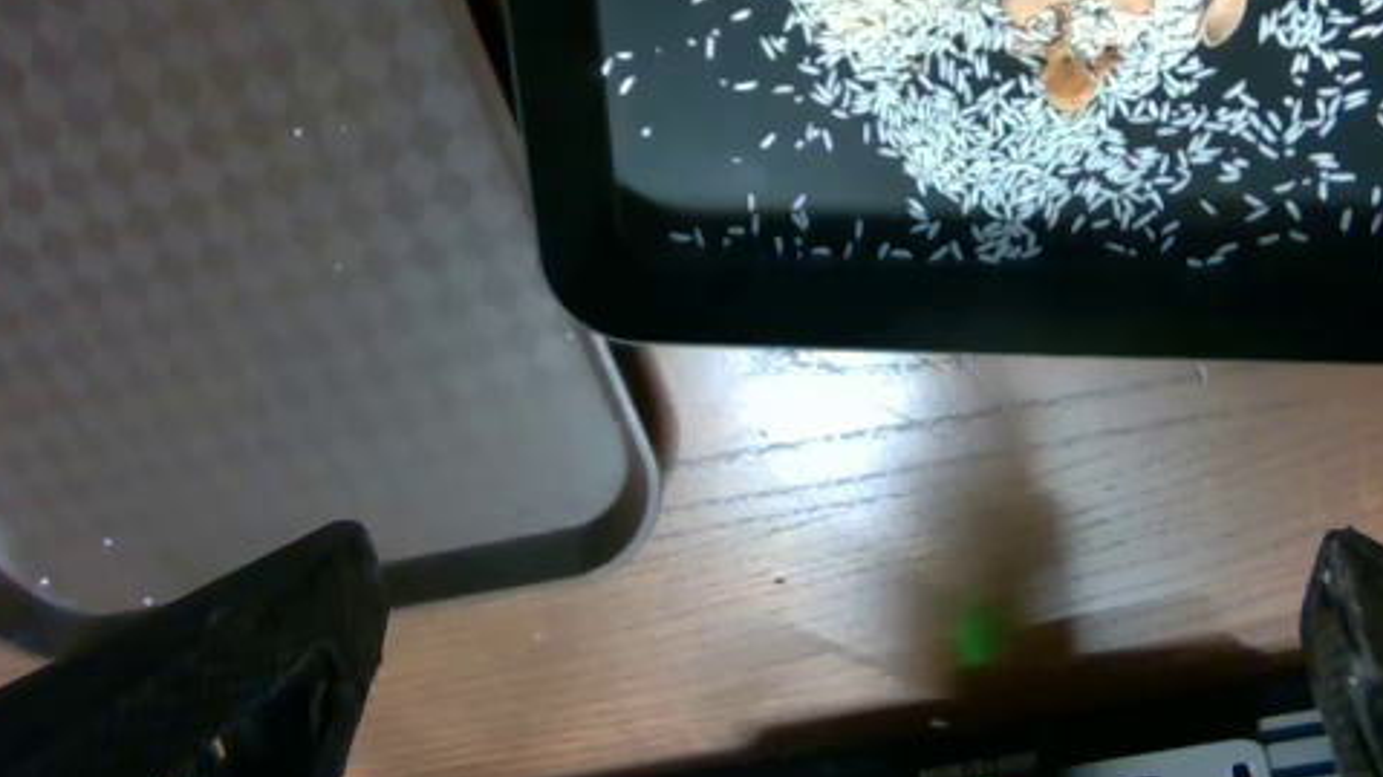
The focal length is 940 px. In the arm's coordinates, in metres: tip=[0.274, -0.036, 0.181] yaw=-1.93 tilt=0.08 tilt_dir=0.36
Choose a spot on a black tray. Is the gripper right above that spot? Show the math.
Black tray: at (651, 168)
Going straight down, the gripper lands at: (871, 151)
Error right in the image: about -0.067 m
Error up in the image: about -0.007 m
Image right, in the arm's axes = (cos(yaw), sin(yaw)) = (cos(-1.93), sin(-1.93)) = (-0.352, -0.936)
Image up, in the arm's axes = (-sin(yaw), cos(yaw)) = (0.936, -0.352)
Move = error right * image right + error up * image up = -0.067 * (-0.352, -0.936) + (-0.007) * (0.936, -0.352) = (0.017, 0.065) m
New position = tip + move = (0.274, -0.036) + (0.017, 0.065) = (0.291, 0.029) m
Length of the move = sqrt(0.017^2 + 0.065^2) = 0.067 m
Lined up (within 0.02 m)? 0.067 >= 0.02, so no
